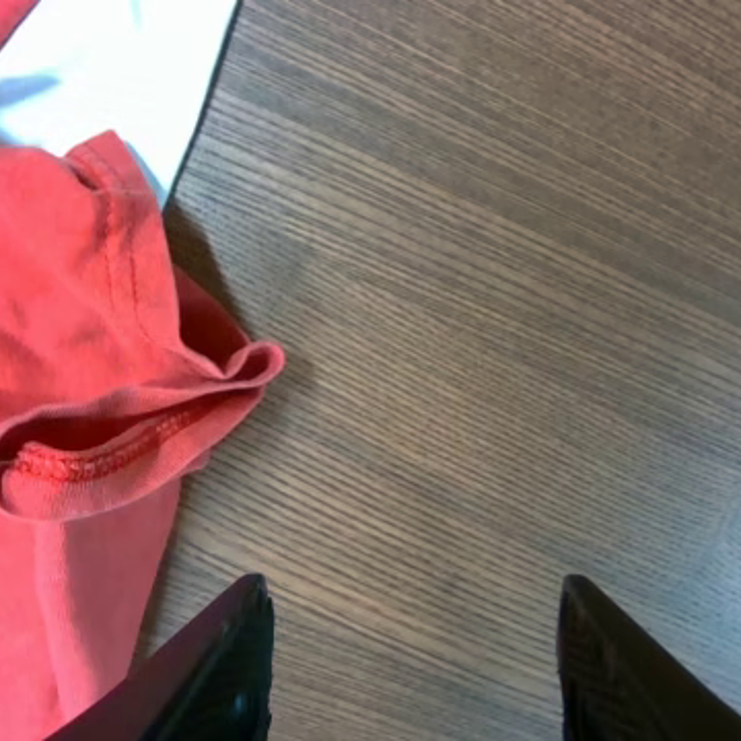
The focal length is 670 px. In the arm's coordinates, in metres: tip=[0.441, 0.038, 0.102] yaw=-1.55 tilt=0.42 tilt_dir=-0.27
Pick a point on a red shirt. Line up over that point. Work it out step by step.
Red shirt: pixel (11, 373)
Going straight down, the gripper lands at: (369, 461)
Gap right in the image ≈ -0.098 m
Gap up in the image ≈ 0.027 m
Image right, in the arm's axes = (cos(yaw), sin(yaw)) = (cos(-1.55), sin(-1.55)) = (0.021, -1.000)
Image up, in the arm's axes = (-sin(yaw), cos(yaw)) = (1.000, 0.021)
Move = gap right × image right + gap up × image up = -0.098 × (0.021, -1.000) + 0.027 × (1.000, 0.021) = (0.025, 0.099) m
New position = tip + move = (0.441, 0.038) + (0.025, 0.099) = (0.466, 0.137) m
Distance to move = √(0.025² + 0.099²) = 0.102 m
Already lined up (within 0.02 m)? 0.102 ≥ 0.02, so no
